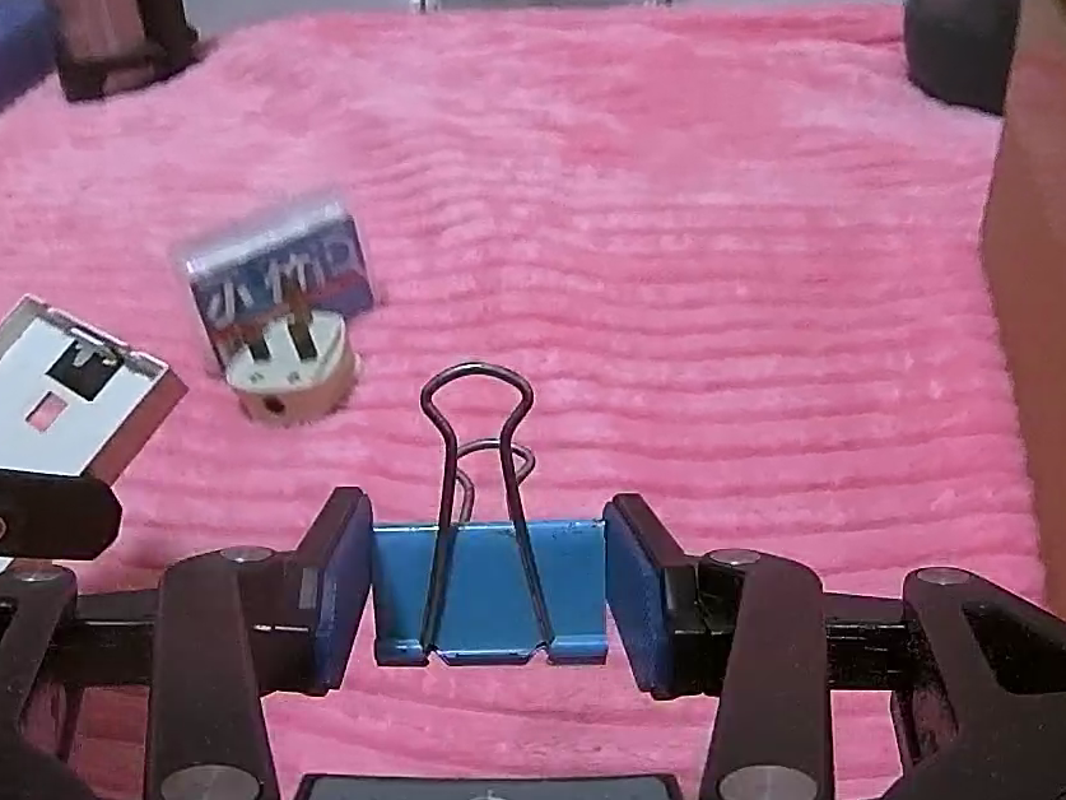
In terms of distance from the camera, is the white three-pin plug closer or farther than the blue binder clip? Farther
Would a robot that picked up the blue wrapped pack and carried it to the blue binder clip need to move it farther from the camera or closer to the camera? Closer
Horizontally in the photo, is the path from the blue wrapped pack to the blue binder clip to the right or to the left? Right
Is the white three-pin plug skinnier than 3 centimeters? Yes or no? No
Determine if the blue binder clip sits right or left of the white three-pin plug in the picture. Right
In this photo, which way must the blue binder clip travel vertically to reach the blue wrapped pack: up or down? Up
